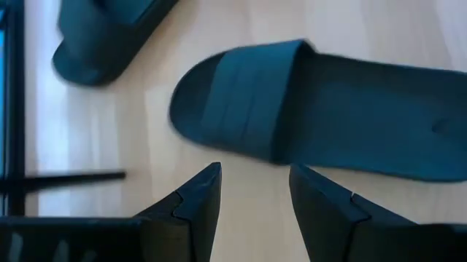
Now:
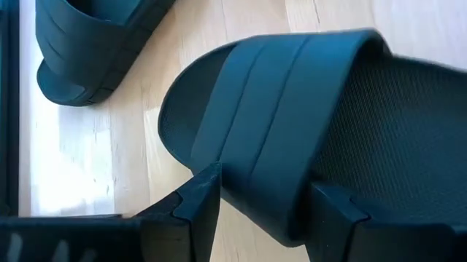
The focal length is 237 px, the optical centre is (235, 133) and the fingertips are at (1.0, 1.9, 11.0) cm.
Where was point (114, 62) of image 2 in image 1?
[123, 53]
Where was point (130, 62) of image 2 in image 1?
[134, 53]
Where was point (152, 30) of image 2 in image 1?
[153, 29]
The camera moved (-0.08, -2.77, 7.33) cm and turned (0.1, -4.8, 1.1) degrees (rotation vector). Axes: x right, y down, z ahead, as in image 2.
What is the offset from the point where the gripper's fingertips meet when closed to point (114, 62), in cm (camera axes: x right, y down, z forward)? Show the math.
Same point in image 1: (123, 53)
Lens distortion: small
Without the rotation = (123, 53) rotated by (-0.1, 4.8, -1.1) degrees = (145, 58)
Parallax in x = 145 - 114 = 31 px
Pixels from centre = 145 - 235 = -90 px
Depth = (focal length * move right - pixels from centre * move ahead) / parallax = (237 * (-0.08) - (-90) * 7.33) / 31 = (-18.96 - (-659.7)) / 31 = 640.74 / 31 = 20.7 cm
Right of the camera: about -10.7 cm
Down from the camera: about -6.3 cm
From the fingertips = (right, down, depth) - fingertips = (-10.7, -6.3, 20.7) - (1.0, 1.9, 11.0) = (-11.7, -8.2, 9.7) cm
Between the fingers? no
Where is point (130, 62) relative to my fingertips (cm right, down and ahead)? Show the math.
Same point in image 1: (134, 53)
Lens distortion: small
Without the rotation = (134, 53) rotated by (-0.1, 4.8, -1.1) degrees = (155, 58)
Parallax in x = 155 - 130 = 25 px
Pixels from centre = 155 - 235 = -80 px
Depth = (focal length * move right - pixels from centre * move ahead) / parallax = (237 * (-0.08) - (-80) * 7.33) / 25 = (-18.96 - (-586.4)) / 25 = 567.44 / 25 = 22.7 cm
Right of the camera = (x - centre x) * depth / focal length = (130 - 235) * 22.7 / 237 = -10.1 cm
Down from the camera = (y - centre y) * depth / focal length = (62 - 133) * 22.7 / 237 = -6.8 cm
From the fingertips = (right, down, depth) - fingertips = (-10.1, -6.8, 22.7) - (1.0, 1.9, 11.0) = (-11.1, -8.7, 11.7) cm
Between the fingers? no
